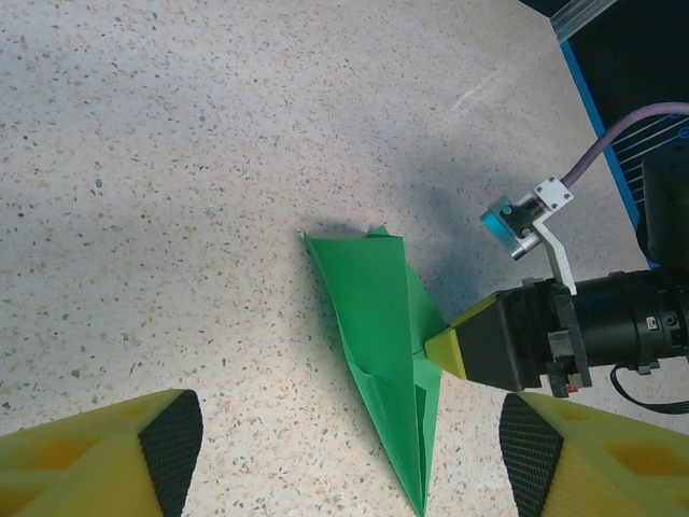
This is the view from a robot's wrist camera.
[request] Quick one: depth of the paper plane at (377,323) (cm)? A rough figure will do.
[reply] 27 centimetres.
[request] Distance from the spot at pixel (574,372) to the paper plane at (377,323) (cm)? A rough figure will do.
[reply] 12 centimetres.
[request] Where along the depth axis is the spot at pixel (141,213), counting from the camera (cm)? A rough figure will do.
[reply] 24 centimetres.
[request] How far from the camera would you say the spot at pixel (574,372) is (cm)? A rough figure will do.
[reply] 24 centimetres.
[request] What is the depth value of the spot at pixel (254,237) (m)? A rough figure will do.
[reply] 0.28 metres.
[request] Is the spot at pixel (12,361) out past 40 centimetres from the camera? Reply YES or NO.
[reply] NO.
